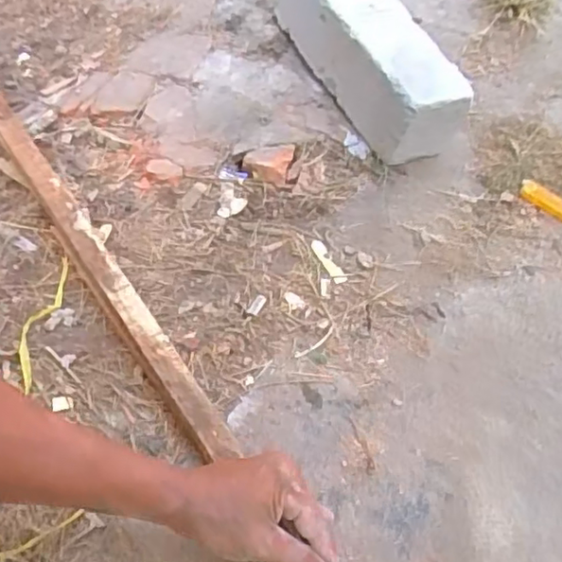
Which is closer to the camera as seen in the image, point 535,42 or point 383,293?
point 383,293

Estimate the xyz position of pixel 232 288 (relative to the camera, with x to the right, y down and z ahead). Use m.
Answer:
(-0.054, 0.008, 0.666)

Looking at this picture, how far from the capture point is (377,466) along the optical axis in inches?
22.97

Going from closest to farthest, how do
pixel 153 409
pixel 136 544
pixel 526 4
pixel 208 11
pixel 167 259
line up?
pixel 136 544 < pixel 153 409 < pixel 167 259 < pixel 208 11 < pixel 526 4

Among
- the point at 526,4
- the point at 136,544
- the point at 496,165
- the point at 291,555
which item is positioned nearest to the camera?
the point at 291,555

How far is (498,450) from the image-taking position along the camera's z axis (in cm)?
61.2

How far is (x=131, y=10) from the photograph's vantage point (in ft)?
2.912

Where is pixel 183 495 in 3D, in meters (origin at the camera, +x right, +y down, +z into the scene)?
(-0.068, 0.148, 0.418)

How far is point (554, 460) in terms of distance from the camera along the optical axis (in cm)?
62.1

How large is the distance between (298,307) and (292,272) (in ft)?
0.151

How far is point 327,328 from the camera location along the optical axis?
65.5cm

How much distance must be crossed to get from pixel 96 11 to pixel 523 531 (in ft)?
2.749

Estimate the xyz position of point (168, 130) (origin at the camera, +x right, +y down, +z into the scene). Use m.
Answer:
(-0.143, -0.191, 0.781)

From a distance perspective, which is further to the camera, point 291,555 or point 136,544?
point 136,544

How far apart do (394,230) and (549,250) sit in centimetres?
18.6

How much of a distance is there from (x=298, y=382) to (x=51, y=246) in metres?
0.306

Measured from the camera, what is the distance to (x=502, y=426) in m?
0.626

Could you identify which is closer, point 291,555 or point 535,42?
point 291,555

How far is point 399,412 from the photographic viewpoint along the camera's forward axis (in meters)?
0.618

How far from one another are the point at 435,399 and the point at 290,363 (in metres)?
0.146

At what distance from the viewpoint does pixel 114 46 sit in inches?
33.41

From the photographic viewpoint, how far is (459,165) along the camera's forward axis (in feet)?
2.675

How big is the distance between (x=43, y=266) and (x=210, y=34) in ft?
1.409
